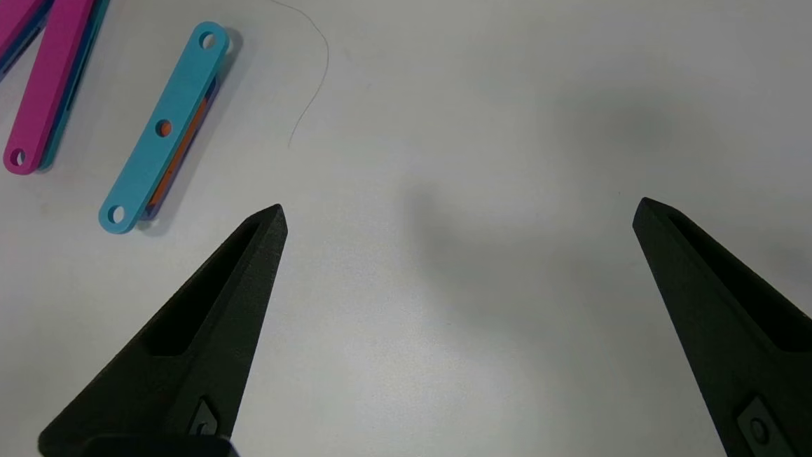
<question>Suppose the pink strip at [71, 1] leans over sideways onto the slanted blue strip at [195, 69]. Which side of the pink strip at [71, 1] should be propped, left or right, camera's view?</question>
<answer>right</answer>
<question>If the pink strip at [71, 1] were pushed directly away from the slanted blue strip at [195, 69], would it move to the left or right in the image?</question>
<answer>left</answer>
